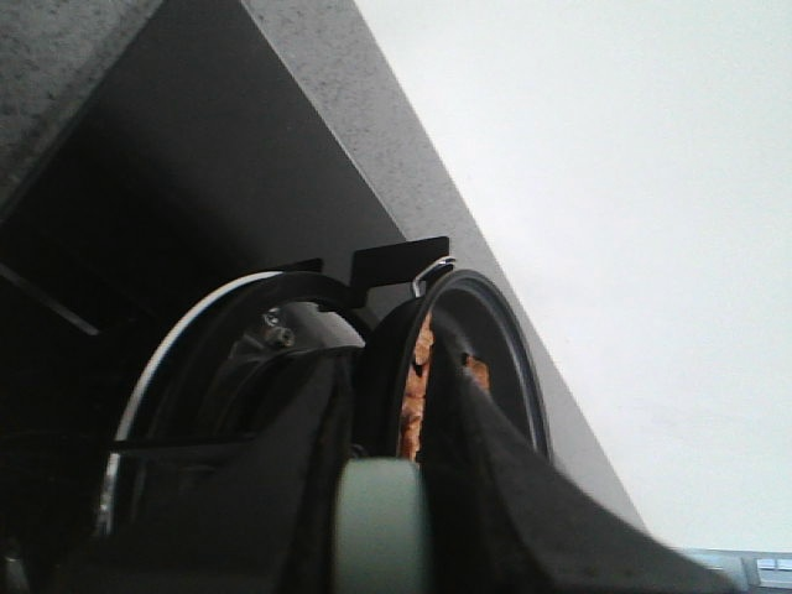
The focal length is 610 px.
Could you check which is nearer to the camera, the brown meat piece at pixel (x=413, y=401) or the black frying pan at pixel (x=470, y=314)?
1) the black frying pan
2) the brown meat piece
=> 2)
